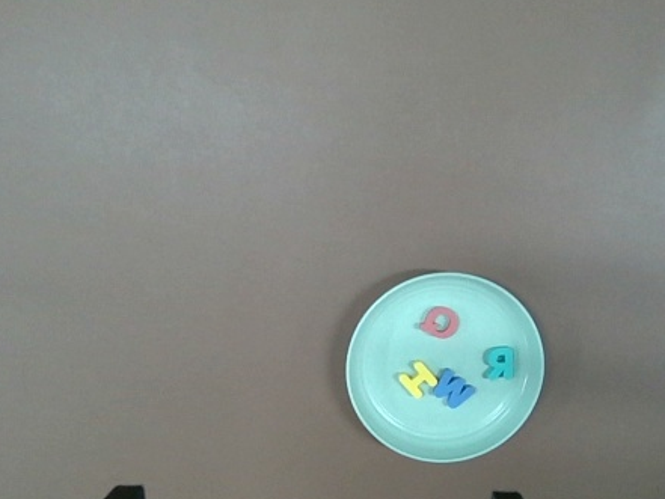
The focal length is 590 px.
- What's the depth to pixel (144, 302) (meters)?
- about 0.604 m
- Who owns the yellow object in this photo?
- I can't tell who owns it from the photo.
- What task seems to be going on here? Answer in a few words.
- Sorting or gathering toy letters
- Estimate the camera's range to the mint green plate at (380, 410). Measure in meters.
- about 0.598 m
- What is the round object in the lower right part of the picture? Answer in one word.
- Plate
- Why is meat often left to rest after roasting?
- Resting lets the juices settle back through the meat, so less runs out when it is cut.
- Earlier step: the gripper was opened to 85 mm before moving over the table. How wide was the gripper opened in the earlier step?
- The gripper was opened to 85 mm.
